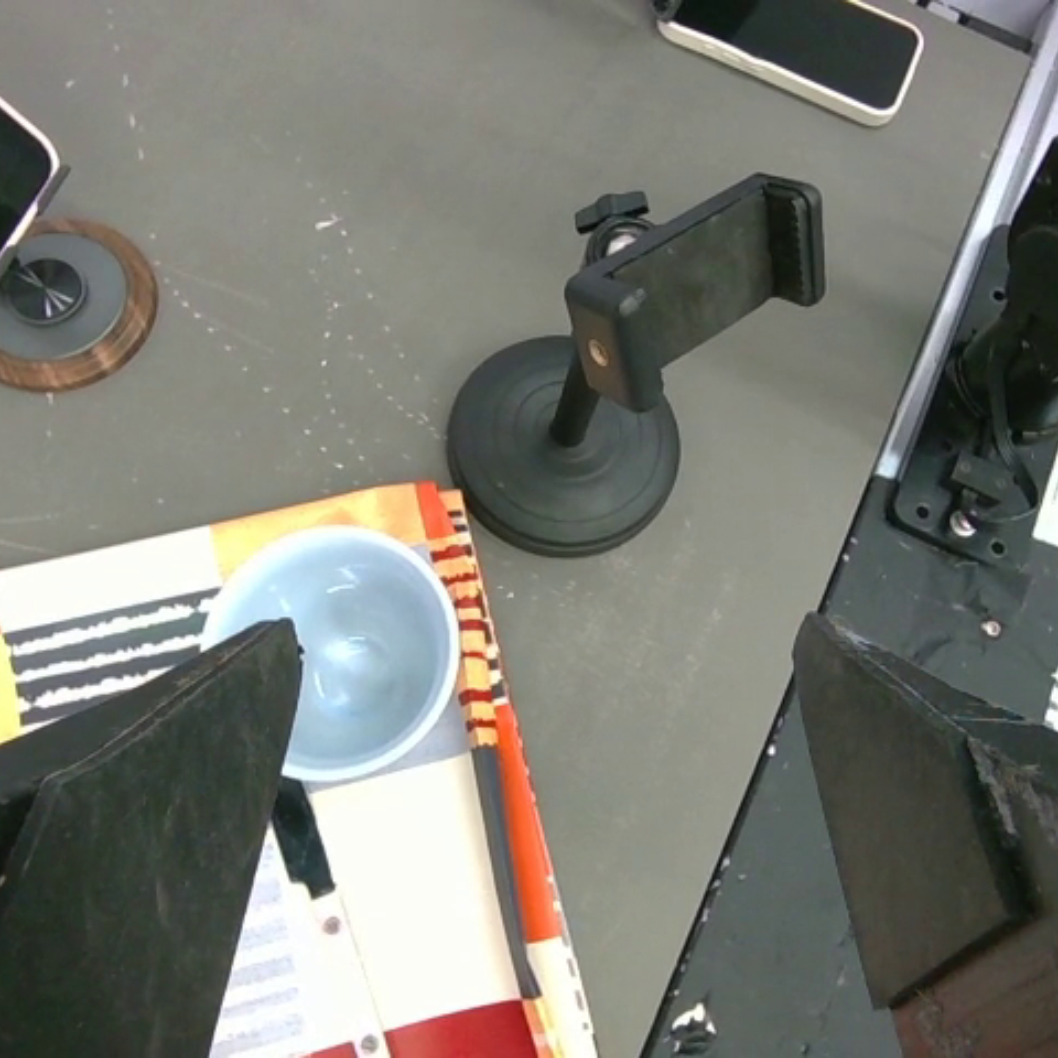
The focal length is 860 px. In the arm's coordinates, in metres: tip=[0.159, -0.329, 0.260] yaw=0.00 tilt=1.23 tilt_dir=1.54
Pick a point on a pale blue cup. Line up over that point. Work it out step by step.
Pale blue cup: pixel (366, 605)
Spot straight below the gripper: (502, 764)
Gap right in the image ≈ -0.056 m
Gap up in the image ≈ 0.056 m
Image right, in the arm's axes = (cos(yaw), sin(yaw)) = (cos(0.00), sin(0.00)) = (1.000, 0.000)
Image up, in the arm's axes = (-sin(yaw), cos(yaw)) = (0.000, 1.000)
Move = gap right · image right + gap up · image up = -0.056 · (1.000, 0.000) + 0.056 · (0.000, 1.000) = (-0.056, 0.056) m
Goal = tip + move = (0.159, -0.329) + (-0.056, 0.056) = (0.103, -0.273) m
Length of the move = √((-0.056)² + 0.056²) = 0.079 m
Lined up before the move (within 0.02 m)? 0.079 ≥ 0.02, so no
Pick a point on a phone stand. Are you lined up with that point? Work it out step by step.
Phone stand: pixel (65, 318)
Spot straight below the gripper: (502, 764)
Gap right in the image ≈ -0.214 m
Gap up in the image ≈ 0.202 m
Image right, in the arm's axes = (cos(yaw), sin(yaw)) = (cos(0.00), sin(0.00)) = (1.000, 0.000)
Image up, in the arm's axes = (-sin(yaw), cos(yaw)) = (0.000, 1.000)
Move = gap right · image right + gap up · image up = -0.214 · (1.000, 0.000) + 0.202 · (0.000, 1.000) = (-0.214, 0.202) m
Goal = tip + move = (0.159, -0.329) + (-0.214, 0.202) = (-0.055, -0.127) m
Length of the move = √((-0.214)² + 0.202²) = 0.294 m
Lined up (within 0.02 m)? 0.294 ≥ 0.02, so no
